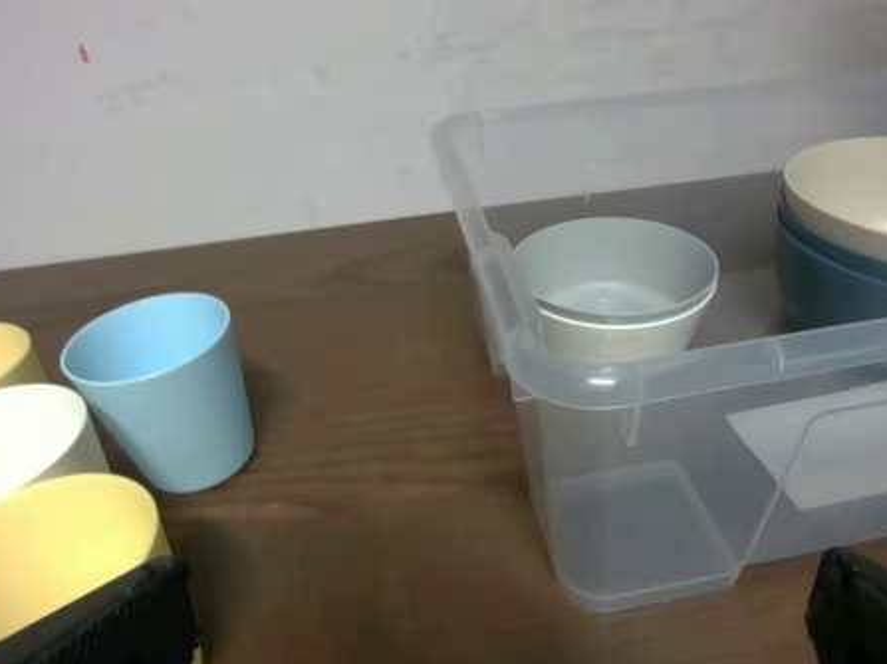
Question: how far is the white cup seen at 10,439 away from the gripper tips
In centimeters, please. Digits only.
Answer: 28.3

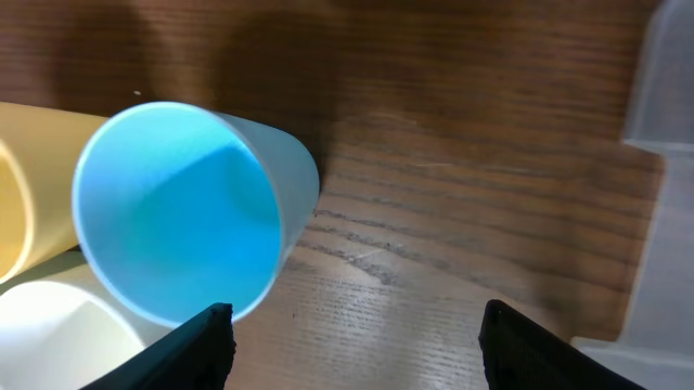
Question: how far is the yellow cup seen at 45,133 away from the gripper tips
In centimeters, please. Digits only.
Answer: 13.6

